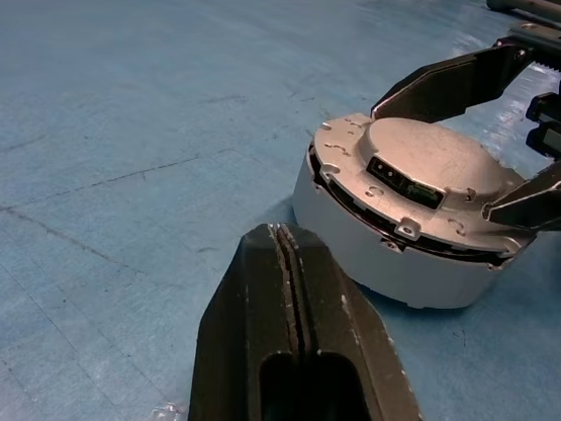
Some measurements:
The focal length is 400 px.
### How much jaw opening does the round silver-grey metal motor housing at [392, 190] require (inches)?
The round silver-grey metal motor housing at [392, 190] measures 3.1 inches across.

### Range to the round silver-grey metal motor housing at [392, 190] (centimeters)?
The round silver-grey metal motor housing at [392, 190] lies at roughly 14.3 centimeters from the camera.

